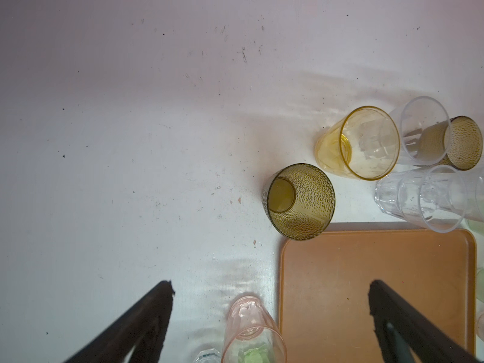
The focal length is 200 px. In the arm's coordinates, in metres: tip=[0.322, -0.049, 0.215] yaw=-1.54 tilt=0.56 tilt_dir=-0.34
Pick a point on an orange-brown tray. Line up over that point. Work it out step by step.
Orange-brown tray: pixel (423, 261)
Going straight down, the gripper lands at: (236, 223)
Error right in the picture ≈ 0.330 m
Error up in the picture ≈ -0.073 m
Picture right, in the arm's axes = (cos(yaw), sin(yaw)) = (cos(-1.54), sin(-1.54)) = (0.031, -1.000)
Picture up, in the arm's axes = (-sin(yaw), cos(yaw)) = (1.000, 0.031)
Move = error right * picture right + error up * picture up = 0.330 * (0.031, -1.000) + (-0.073) * (1.000, 0.031) = (-0.063, -0.332) m
New position = tip + move = (0.322, -0.049) + (-0.063, -0.332) = (0.259, -0.381) m
Distance to move = sqrt((-0.063)^2 + (-0.332)^2) = 0.338 m
Lined up to begin with (within 0.02 m)? 0.338 >= 0.02, so no
